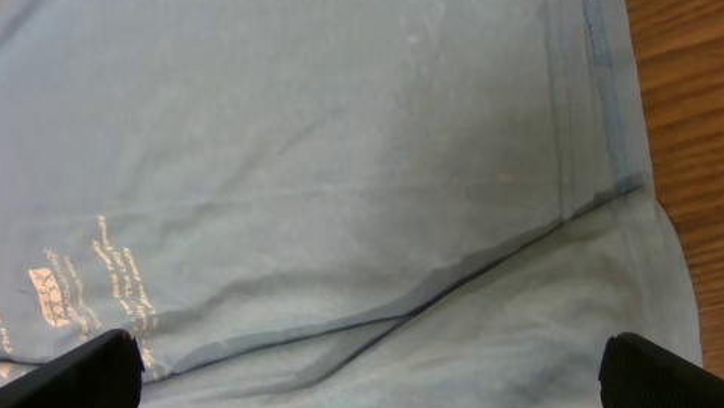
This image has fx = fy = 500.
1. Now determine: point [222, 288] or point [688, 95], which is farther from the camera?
point [222, 288]
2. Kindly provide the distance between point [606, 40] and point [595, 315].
0.122 meters
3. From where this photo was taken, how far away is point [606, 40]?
0.188 meters
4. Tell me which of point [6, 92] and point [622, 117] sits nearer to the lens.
point [622, 117]
